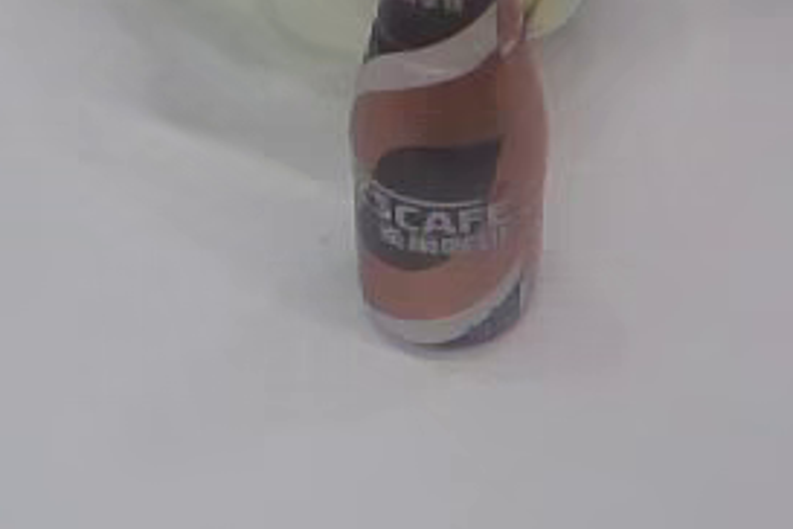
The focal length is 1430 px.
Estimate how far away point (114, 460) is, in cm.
42.8
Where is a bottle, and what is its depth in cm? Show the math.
Position in the image: (445, 106)
Edge pixels: (361, 72), (535, 72)
Size in pixels = 535 - 361 = 174 px
True size ≈ 4.8 cm
Distance = focal length × true size / size in pixels = 1430 × 4.8 / 174 = 39.4 cm
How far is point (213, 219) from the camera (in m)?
0.49
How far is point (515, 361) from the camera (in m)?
0.45
